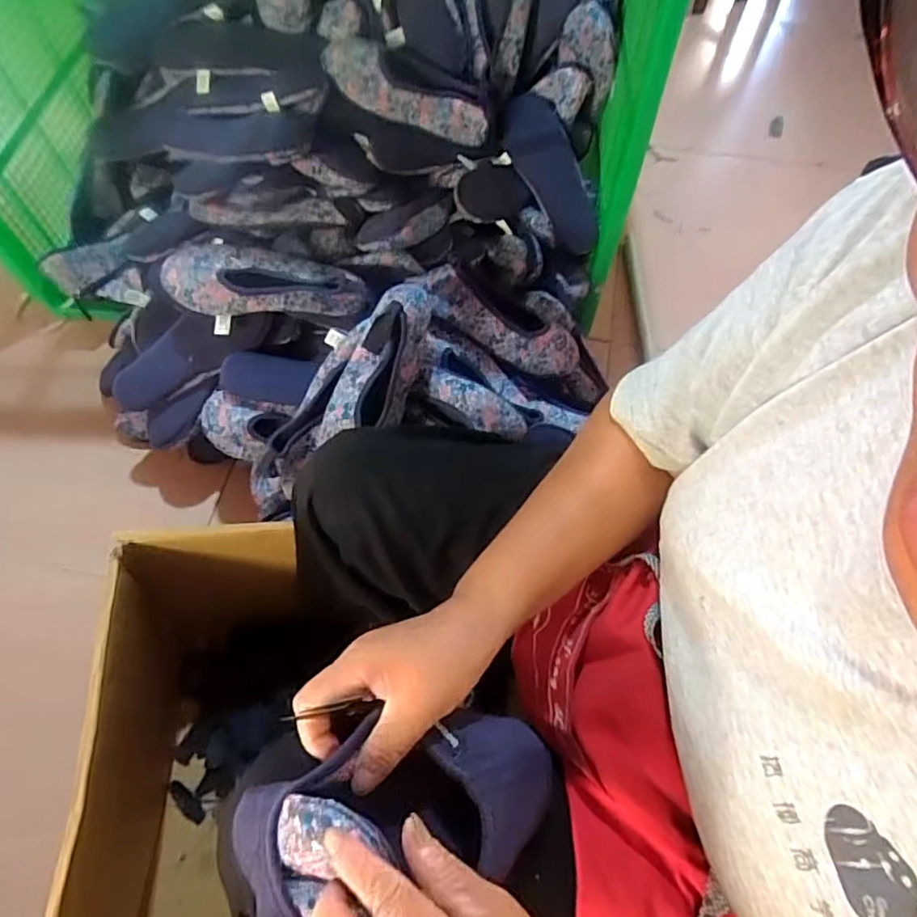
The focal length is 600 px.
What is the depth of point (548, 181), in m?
0.945
